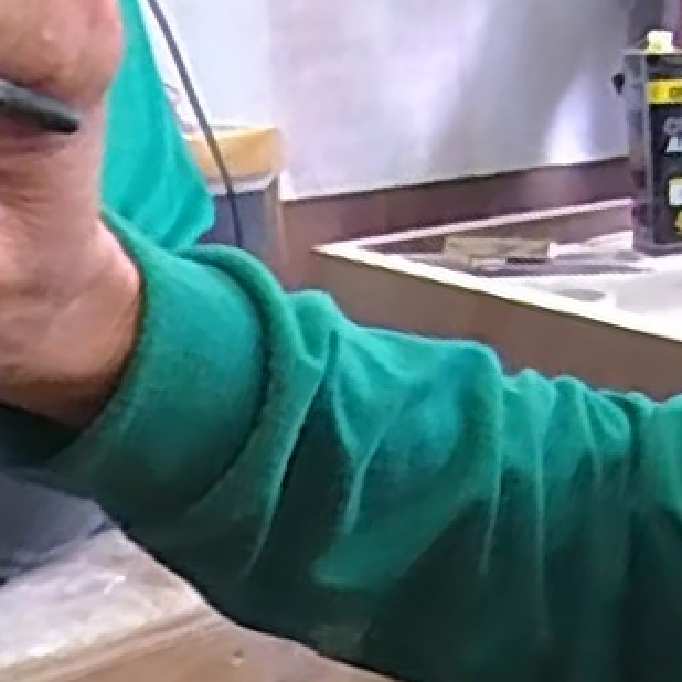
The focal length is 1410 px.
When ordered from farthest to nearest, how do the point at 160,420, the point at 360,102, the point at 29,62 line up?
the point at 360,102 > the point at 160,420 > the point at 29,62

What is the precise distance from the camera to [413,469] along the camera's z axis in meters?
0.36

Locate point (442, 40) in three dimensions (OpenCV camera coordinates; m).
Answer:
(0.155, -0.464, 2.147)

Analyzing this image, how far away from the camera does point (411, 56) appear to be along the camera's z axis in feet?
6.98

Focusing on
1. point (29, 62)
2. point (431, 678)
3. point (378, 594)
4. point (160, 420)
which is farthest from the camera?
point (431, 678)

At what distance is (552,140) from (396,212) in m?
0.30

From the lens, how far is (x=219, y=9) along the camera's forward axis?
6.755 feet

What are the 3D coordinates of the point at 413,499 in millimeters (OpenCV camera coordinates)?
(19, 40, 361)

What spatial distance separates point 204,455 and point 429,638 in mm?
115

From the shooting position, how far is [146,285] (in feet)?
0.97

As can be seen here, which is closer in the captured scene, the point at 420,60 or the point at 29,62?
the point at 29,62

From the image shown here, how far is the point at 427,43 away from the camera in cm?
211.6

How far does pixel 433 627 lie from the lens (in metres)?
0.39

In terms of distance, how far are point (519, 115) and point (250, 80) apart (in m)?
0.45

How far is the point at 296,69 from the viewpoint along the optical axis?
2.09 m

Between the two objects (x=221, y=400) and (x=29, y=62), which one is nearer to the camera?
(x=29, y=62)

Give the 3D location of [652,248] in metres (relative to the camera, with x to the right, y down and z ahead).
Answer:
(0.381, -0.113, 1.694)

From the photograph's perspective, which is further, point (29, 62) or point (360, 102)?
point (360, 102)

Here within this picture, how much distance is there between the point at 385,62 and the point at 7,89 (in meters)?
1.93

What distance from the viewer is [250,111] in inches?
82.68

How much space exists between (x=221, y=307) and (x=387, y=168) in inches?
74.85

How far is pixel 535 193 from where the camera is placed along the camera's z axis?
2.29 metres

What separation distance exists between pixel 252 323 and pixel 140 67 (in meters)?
0.74
